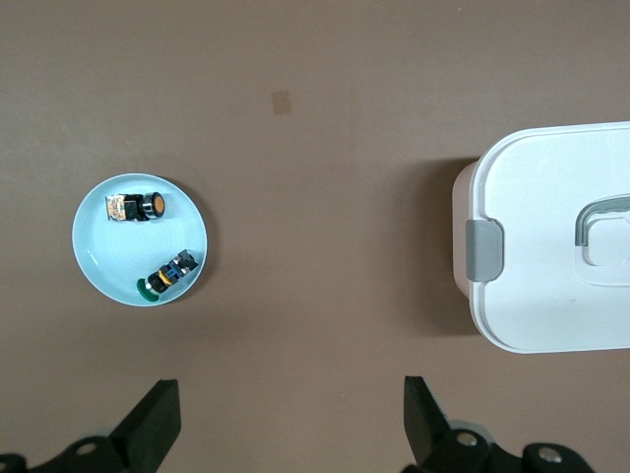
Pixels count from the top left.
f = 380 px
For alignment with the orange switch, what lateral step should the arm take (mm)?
228 left

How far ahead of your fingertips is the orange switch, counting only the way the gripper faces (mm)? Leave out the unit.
349

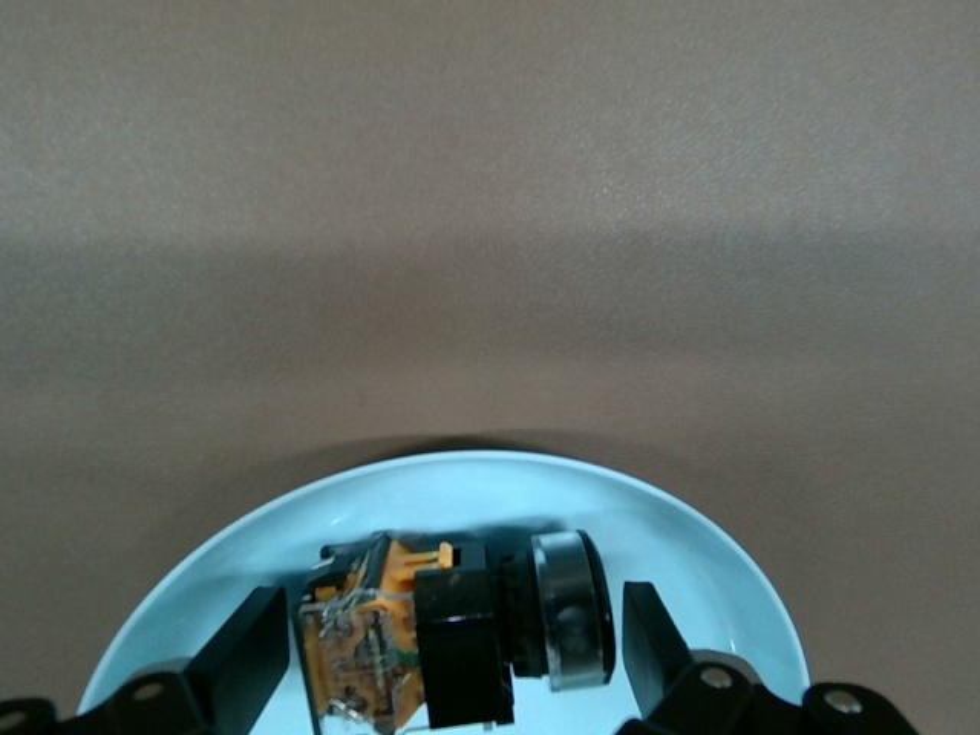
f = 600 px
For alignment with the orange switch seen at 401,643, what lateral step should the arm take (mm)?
9 left

